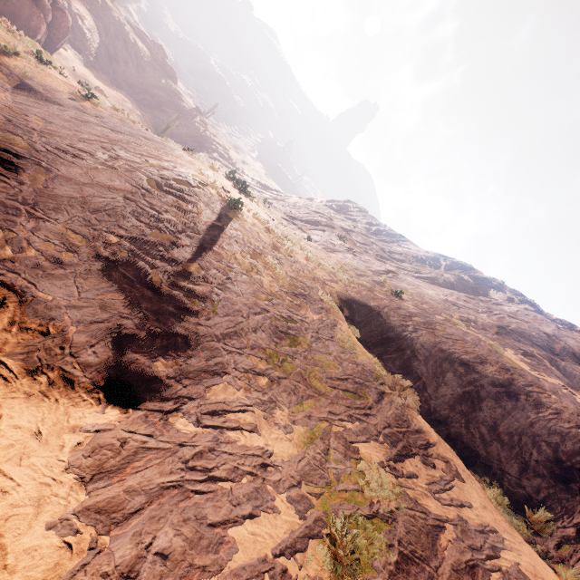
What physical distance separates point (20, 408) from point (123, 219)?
4167mm

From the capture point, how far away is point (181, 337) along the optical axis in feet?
18.8

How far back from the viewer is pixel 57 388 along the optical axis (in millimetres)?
4137

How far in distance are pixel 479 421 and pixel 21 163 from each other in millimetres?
14004

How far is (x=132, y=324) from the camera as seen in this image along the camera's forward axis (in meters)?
5.35

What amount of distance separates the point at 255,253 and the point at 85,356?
5.56 m

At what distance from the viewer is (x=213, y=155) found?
5038 cm

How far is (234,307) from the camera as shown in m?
6.96

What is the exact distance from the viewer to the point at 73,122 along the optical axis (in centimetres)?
870

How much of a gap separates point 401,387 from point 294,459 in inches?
166

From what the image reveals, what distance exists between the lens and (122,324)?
5242 millimetres

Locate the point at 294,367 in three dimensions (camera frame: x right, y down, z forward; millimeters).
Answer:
(97, 1848, 6918)

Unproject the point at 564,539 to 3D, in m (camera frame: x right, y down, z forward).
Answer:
(6.63, 6.04, 7.02)

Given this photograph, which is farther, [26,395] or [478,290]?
[478,290]

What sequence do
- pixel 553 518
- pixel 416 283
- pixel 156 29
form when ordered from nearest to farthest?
pixel 553 518
pixel 416 283
pixel 156 29

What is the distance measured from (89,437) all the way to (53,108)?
494 inches

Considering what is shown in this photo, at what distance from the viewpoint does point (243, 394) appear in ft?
18.0

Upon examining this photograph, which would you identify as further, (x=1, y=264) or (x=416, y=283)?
(x=416, y=283)

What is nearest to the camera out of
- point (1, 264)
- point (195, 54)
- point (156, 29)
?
point (1, 264)

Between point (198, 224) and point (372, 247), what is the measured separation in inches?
1096

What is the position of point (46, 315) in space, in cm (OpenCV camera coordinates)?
(-379, 40, 451)

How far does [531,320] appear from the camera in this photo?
24438mm

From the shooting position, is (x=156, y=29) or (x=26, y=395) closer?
(x=26, y=395)
